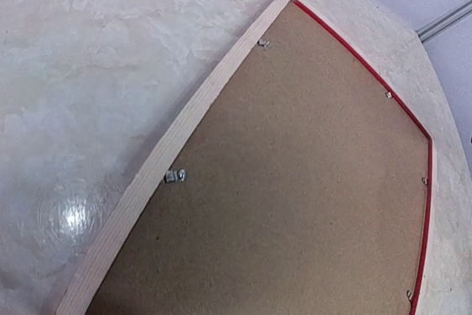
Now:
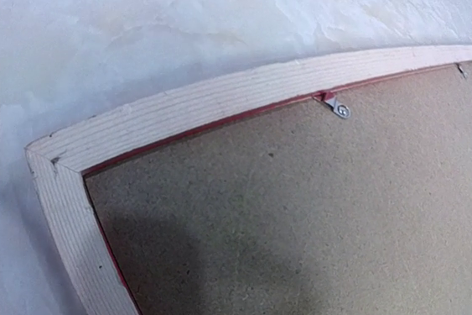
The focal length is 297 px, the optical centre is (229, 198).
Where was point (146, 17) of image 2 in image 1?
[83, 60]
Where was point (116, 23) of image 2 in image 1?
[67, 65]
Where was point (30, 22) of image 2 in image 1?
[16, 67]
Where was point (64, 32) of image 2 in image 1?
[38, 72]
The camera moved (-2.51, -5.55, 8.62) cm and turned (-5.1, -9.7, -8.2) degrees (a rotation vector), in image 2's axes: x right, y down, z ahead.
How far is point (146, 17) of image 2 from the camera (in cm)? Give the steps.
Match in image 1: (83, 60)
Lens distortion: too large to triangulate
Depth by eye ~ 11.3 cm
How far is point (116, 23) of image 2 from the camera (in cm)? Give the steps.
Match in image 1: (67, 65)
Lens distortion: too large to triangulate
Depth by eye ~ 10.9 cm
